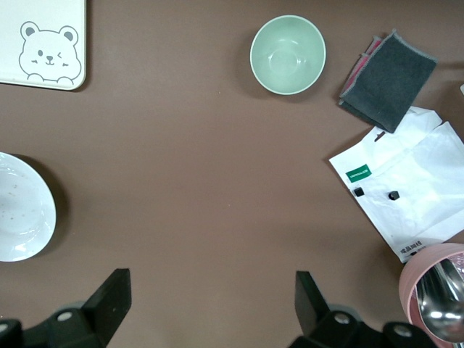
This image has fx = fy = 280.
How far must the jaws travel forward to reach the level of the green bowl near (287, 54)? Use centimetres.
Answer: 35
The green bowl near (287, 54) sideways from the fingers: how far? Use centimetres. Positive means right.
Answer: 11
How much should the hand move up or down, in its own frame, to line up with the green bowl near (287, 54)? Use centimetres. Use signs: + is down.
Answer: -23
